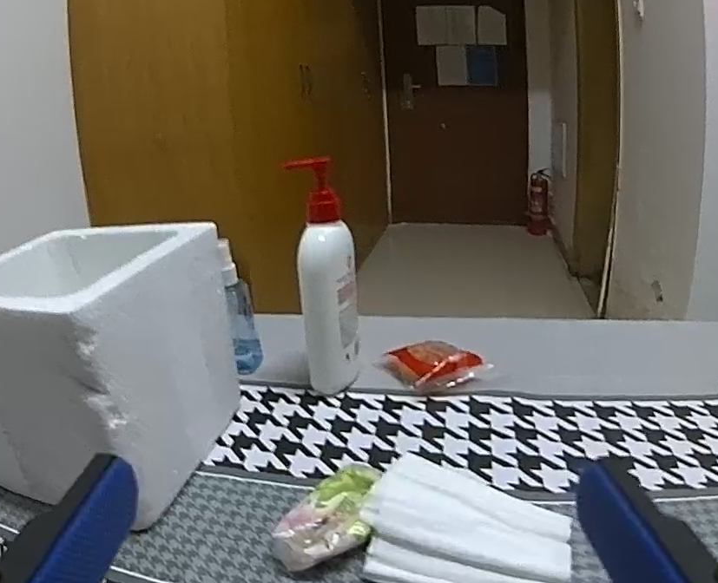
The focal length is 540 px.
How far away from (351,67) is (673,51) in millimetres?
1916

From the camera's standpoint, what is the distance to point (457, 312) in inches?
96.17

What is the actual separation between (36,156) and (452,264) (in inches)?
90.54

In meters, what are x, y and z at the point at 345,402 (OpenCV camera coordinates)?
(-0.011, 0.094, 0.444)

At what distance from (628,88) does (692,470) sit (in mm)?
1790

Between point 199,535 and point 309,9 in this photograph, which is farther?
point 309,9

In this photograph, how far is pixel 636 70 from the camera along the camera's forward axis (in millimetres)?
1566

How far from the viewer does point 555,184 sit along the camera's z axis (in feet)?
11.012

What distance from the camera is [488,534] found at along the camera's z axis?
27.2cm

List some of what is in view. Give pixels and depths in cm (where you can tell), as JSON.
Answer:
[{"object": "green-pink soft packet", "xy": [324, 518], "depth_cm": 27.7}, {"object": "small blue spray bottle", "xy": [240, 323]}, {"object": "table", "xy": [571, 340], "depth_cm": 51.8}, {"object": "red packet", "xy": [432, 365], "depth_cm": 45.1}]

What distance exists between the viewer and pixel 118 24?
1380mm

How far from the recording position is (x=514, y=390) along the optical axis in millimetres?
444

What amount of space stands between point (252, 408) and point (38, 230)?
1.333 m

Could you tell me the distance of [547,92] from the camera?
3.431 meters

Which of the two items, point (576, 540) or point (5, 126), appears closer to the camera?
point (576, 540)

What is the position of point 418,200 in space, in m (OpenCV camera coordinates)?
(0.439, -0.676, 3.918)

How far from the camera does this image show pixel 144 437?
0.300 meters

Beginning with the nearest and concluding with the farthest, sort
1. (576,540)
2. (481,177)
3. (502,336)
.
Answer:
1. (576,540)
2. (502,336)
3. (481,177)
